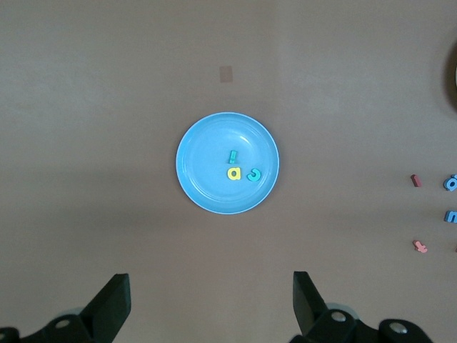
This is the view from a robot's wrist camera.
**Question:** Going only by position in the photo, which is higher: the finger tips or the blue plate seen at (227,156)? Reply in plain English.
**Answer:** In the photo, the blue plate seen at (227,156) appears higher than the finger tips.

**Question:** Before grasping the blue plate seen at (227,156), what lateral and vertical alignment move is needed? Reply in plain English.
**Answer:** 3 mm to the right and 63 mm up in the gripper frame.

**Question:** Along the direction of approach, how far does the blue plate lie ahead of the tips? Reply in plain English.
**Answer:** It's 396 mm.

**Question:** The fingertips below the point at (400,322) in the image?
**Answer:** No.

